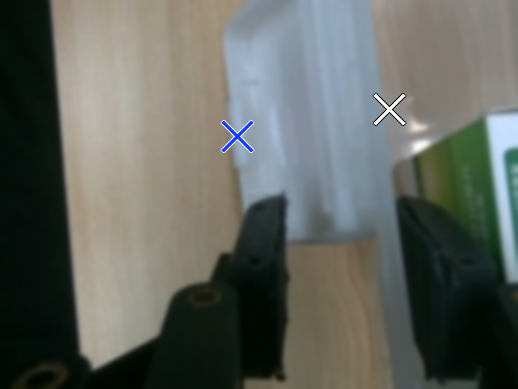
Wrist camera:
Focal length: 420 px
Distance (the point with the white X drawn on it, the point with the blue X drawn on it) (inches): 3.1
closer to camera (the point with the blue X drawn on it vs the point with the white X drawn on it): point with the blue X drawn on it
